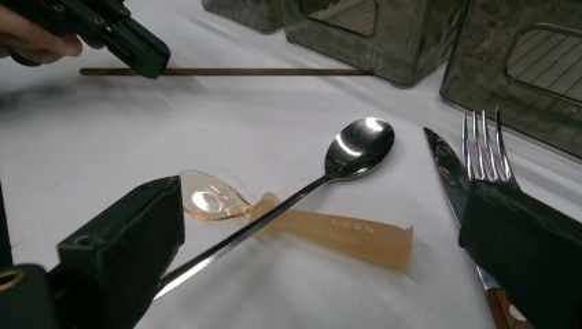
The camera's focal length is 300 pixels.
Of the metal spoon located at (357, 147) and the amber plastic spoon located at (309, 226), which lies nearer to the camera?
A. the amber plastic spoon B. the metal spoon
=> A. the amber plastic spoon
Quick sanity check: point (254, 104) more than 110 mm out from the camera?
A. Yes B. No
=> A. Yes
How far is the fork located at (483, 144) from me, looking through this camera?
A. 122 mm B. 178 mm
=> B. 178 mm
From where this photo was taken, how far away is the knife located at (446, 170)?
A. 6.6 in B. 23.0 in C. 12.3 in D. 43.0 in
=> A. 6.6 in
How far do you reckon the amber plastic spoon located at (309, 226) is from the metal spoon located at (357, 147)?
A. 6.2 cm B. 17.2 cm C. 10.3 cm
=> A. 6.2 cm
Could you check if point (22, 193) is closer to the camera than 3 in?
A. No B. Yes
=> A. No
